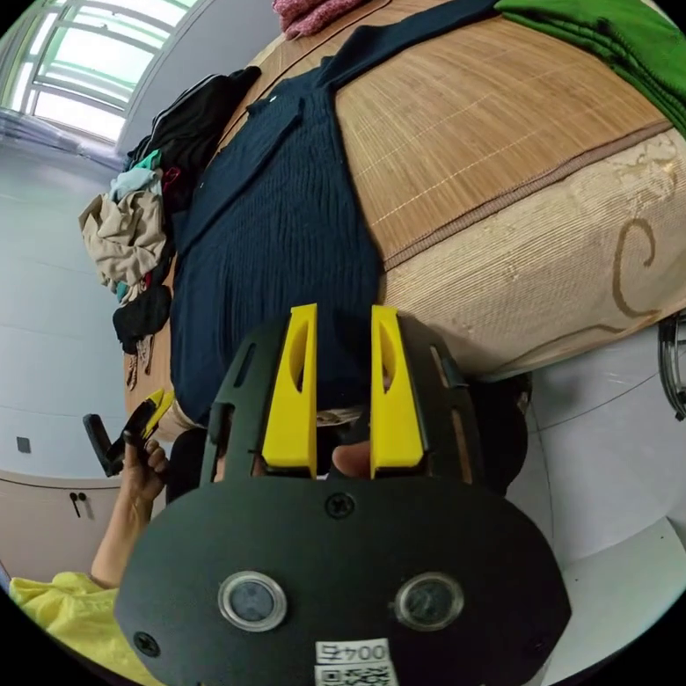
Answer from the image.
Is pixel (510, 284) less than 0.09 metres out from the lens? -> No
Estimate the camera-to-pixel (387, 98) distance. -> Approx. 0.262 metres
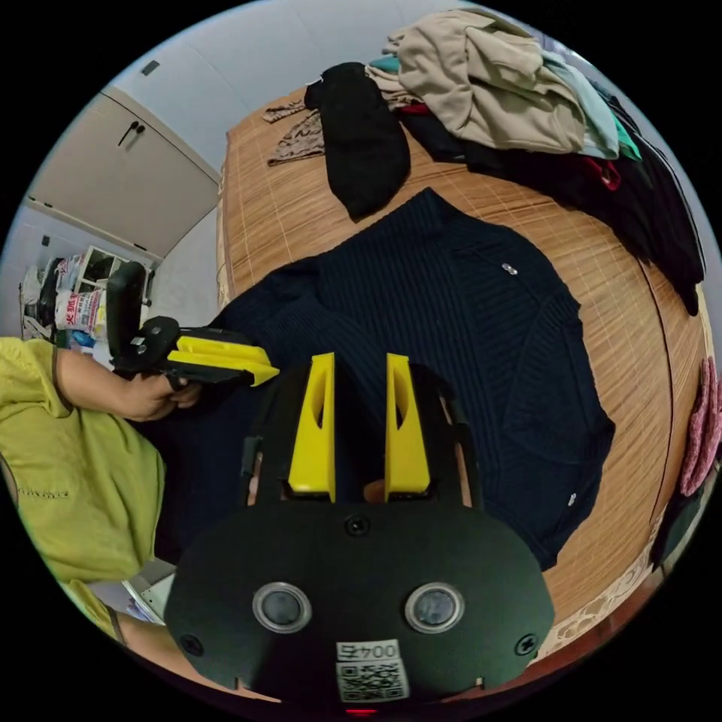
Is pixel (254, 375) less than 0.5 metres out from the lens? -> Yes
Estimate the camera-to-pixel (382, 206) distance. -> Approx. 0.260 metres
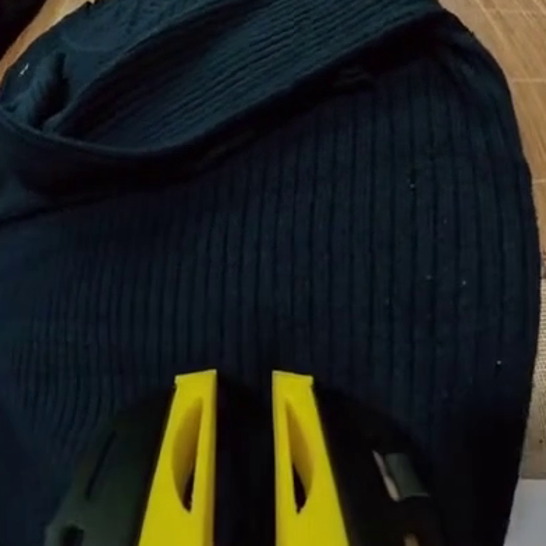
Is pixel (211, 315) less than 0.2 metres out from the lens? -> No
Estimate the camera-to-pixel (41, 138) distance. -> Approx. 0.290 metres
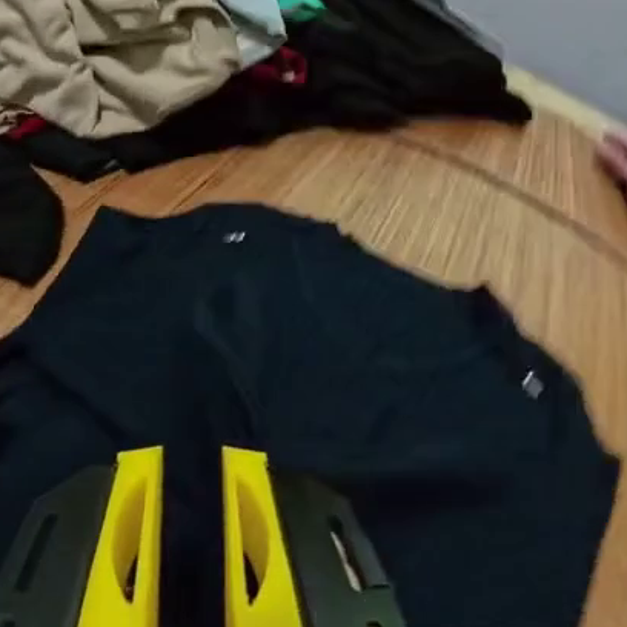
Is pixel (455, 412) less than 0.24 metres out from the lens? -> No
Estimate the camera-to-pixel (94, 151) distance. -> Approx. 0.708 metres
